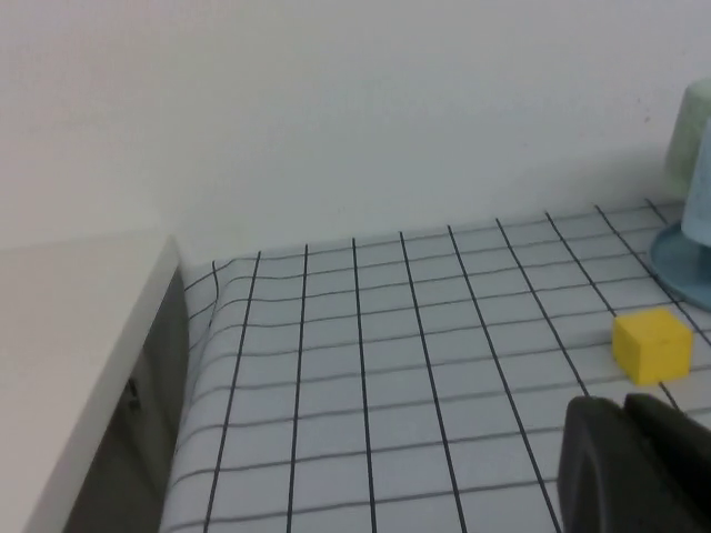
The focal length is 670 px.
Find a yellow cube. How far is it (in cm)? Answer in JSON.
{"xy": [652, 345], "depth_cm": 47.8}
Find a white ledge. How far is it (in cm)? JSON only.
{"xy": [67, 334], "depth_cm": 59.7}
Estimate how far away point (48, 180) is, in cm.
70.7
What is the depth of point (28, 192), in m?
0.713
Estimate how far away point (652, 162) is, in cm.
74.1
